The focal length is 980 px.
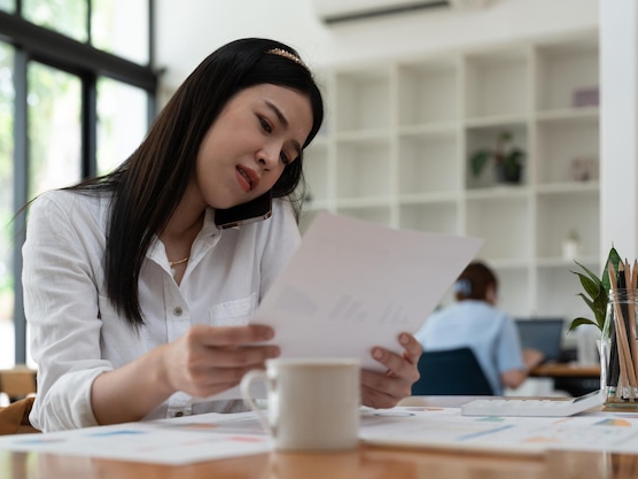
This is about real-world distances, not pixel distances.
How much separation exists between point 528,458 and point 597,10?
578cm

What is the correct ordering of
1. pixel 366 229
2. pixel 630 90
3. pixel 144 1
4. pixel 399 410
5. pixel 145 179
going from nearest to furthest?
pixel 366 229 < pixel 399 410 < pixel 145 179 < pixel 630 90 < pixel 144 1

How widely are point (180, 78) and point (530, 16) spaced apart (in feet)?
8.99

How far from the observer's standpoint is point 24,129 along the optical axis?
6.17 m

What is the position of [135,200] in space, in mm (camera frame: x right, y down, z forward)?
(-306, -65, 1641)

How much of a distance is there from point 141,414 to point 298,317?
32 cm

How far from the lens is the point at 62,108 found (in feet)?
22.0

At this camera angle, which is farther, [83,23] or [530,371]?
[83,23]

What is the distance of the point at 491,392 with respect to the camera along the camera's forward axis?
3.89 meters

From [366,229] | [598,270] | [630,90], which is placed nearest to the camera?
[366,229]

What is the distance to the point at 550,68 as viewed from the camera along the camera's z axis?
6711 millimetres

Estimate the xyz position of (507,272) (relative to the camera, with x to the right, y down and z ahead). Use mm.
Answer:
(1310, 231, 6812)

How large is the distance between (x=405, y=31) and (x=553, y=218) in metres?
1.64

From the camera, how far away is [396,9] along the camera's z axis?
265 inches

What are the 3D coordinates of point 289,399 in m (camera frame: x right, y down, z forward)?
(-0.03, 0.15, 0.92)

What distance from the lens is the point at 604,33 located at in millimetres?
4078

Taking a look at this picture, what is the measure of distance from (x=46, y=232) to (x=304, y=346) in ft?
1.84

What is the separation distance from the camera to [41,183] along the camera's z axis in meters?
6.45

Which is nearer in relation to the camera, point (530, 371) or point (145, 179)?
point (145, 179)

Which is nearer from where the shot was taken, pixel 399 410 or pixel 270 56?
pixel 399 410

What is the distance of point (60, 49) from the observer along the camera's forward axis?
650 cm

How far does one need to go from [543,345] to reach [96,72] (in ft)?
12.1

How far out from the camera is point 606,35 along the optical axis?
4078 millimetres
